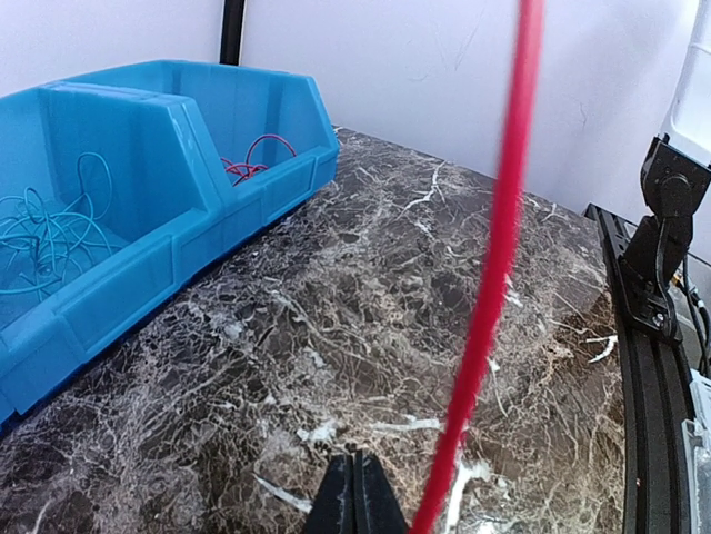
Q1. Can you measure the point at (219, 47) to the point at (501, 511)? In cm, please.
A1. 83.5

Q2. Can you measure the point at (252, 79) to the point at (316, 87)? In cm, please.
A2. 6.5

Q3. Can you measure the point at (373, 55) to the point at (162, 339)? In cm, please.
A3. 56.6

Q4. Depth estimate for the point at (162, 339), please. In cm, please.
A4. 19.4

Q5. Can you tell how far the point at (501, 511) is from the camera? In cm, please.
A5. 14.1

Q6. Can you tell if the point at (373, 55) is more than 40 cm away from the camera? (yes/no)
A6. yes

